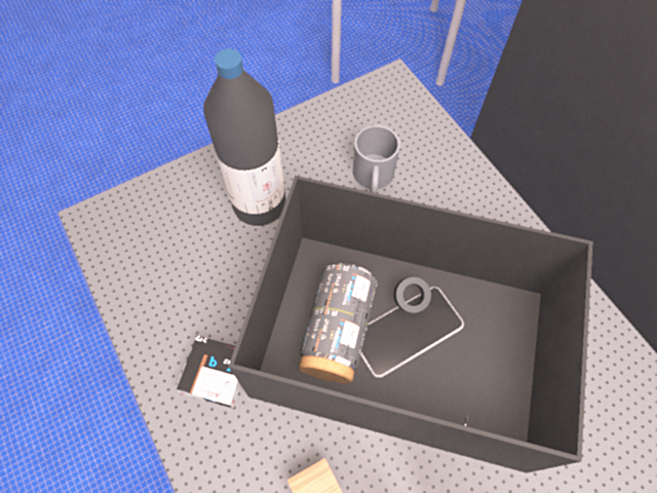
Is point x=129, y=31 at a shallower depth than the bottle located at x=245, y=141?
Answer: no
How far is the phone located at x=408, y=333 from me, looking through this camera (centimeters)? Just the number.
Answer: 77.4
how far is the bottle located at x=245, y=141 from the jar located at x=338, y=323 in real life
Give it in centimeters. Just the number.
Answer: 26.0
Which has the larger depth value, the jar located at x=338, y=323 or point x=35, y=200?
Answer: point x=35, y=200
